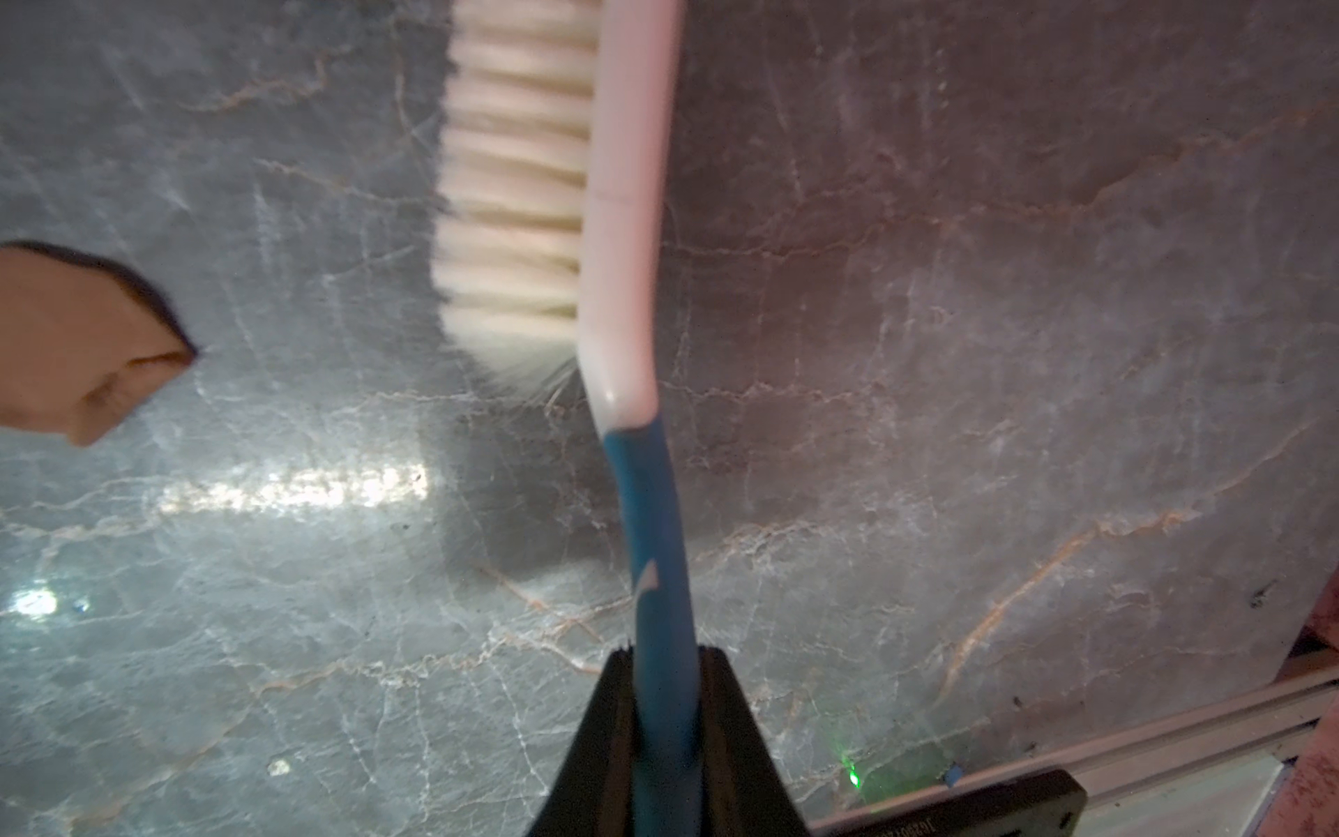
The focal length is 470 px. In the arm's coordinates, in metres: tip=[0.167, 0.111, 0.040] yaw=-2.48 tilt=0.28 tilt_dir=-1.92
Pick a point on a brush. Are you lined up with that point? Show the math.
Brush: pixel (560, 88)
Going straight down, the gripper lands at: (649, 571)
Error right in the image: about -0.018 m
Error up in the image: about 0.104 m
Image right, in the arm's axes = (cos(yaw), sin(yaw)) = (cos(-2.48), sin(-2.48)) = (-0.789, -0.614)
Image up, in the arm's axes = (-sin(yaw), cos(yaw)) = (0.614, -0.789)
Move = error right * image right + error up * image up = -0.018 * (-0.789, -0.614) + 0.104 * (0.614, -0.789) = (0.078, -0.071) m
Target = tip + move = (0.167, 0.111) + (0.078, -0.071) = (0.245, 0.040) m
Distance to move = sqrt(0.078^2 + (-0.071)^2) = 0.105 m
Lined up (within 0.02 m)? 0.105 >= 0.02, so no
